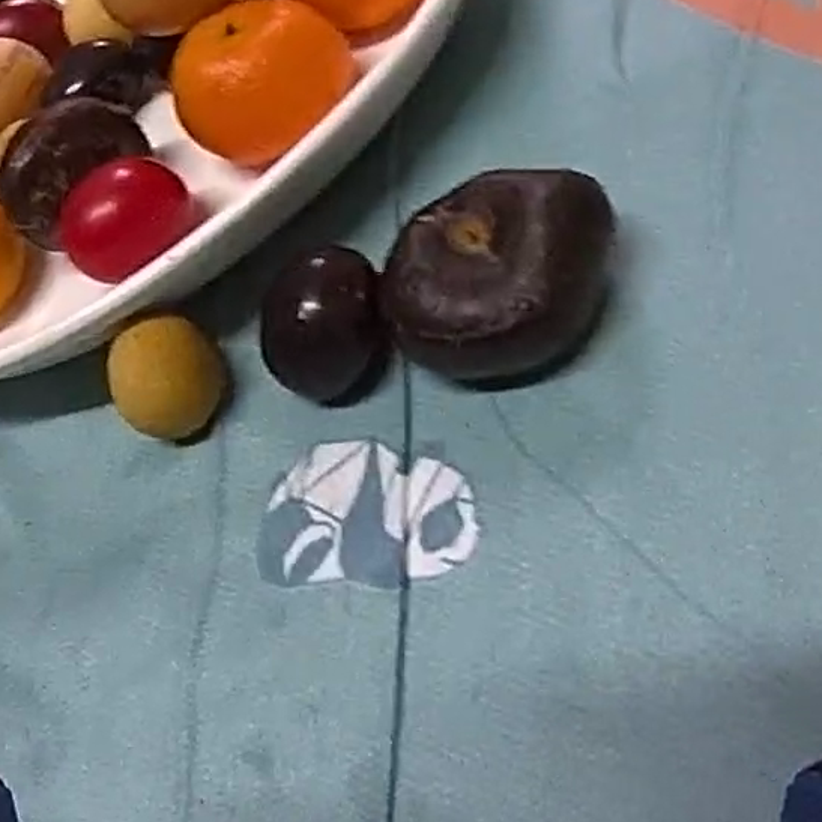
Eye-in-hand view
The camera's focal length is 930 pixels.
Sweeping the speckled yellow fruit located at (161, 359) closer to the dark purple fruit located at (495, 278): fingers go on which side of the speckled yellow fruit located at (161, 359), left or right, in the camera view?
left
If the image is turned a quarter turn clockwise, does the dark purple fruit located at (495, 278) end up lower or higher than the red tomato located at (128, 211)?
lower
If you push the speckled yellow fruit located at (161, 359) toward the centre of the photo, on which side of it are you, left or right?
left
